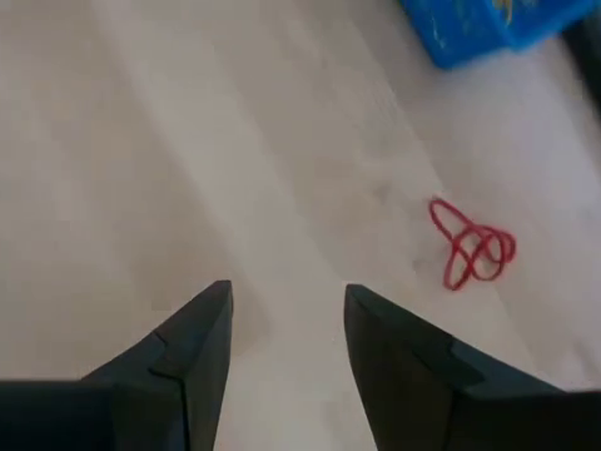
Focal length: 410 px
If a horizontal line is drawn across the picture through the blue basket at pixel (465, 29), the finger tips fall below it.
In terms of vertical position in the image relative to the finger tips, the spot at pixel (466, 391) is further down.
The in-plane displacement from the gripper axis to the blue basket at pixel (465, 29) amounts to 10.7 centimetres right and 8.0 centimetres up.
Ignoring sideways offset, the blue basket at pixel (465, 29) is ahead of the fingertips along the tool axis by 15.4 centimetres.
